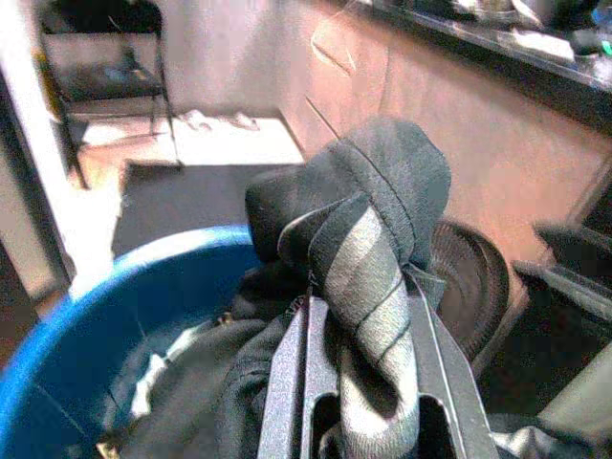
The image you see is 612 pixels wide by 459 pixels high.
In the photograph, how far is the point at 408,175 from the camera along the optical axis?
9.7 cm

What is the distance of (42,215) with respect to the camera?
0.91 meters

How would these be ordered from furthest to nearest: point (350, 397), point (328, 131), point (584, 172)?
point (328, 131)
point (584, 172)
point (350, 397)

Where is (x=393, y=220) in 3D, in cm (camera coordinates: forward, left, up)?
(8.8, -1.9, 0.2)

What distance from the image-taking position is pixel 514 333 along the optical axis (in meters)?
0.67

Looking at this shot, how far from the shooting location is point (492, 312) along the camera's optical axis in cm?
66.5

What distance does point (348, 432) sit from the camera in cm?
6.1

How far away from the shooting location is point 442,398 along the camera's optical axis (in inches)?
2.51

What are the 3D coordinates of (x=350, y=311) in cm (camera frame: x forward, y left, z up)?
(7.0, -0.7, -1.5)

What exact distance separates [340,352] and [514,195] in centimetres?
75.2

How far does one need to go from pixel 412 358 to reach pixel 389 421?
0.44 inches

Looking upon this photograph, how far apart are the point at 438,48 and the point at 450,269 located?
528mm

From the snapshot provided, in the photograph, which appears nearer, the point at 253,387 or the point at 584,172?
the point at 253,387

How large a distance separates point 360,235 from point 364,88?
1.18 m

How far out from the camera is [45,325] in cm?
25.8

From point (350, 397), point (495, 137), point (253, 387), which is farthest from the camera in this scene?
point (495, 137)

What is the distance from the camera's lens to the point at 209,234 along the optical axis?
1.126 ft

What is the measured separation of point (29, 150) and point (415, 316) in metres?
1.04

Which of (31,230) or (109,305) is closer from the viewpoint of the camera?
(109,305)

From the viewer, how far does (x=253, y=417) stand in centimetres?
8.5

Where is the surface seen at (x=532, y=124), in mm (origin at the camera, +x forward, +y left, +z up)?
(673, -386, 180)

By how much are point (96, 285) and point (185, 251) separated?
2.82 inches

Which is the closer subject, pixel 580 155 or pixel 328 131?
pixel 580 155
